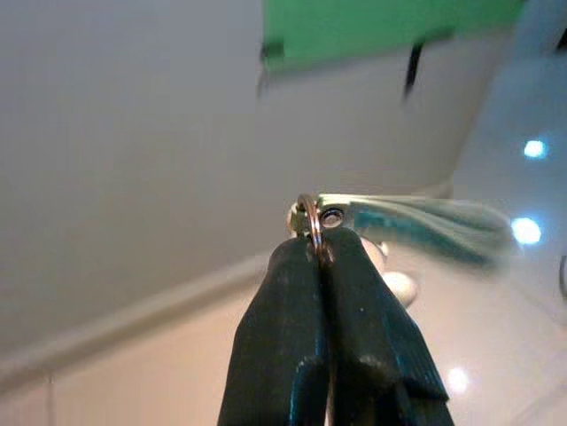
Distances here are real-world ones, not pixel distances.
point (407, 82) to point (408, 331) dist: 75.8 cm.
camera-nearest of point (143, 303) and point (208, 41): Point (208, 41).
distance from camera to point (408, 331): 6.3 cm.
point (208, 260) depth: 80.0 cm.
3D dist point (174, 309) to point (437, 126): 75.0 cm.
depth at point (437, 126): 85.1 cm.
